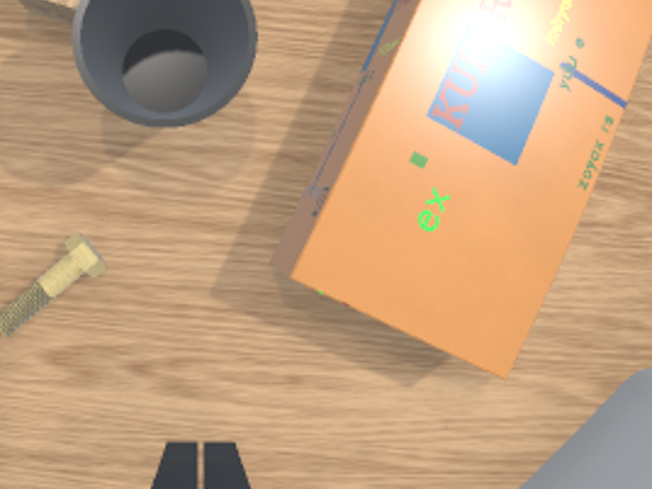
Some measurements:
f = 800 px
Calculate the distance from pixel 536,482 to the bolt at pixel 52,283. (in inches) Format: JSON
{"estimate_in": 10.8}
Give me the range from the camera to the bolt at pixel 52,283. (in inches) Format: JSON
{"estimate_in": 13.8}
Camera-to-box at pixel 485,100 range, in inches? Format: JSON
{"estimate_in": 13.2}
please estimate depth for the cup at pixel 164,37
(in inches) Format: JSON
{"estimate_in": 14.2}
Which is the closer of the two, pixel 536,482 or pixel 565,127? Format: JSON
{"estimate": "pixel 565,127"}
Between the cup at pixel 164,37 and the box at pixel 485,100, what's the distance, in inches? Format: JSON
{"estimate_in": 5.9}
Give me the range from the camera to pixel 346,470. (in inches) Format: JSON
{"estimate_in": 15.8}
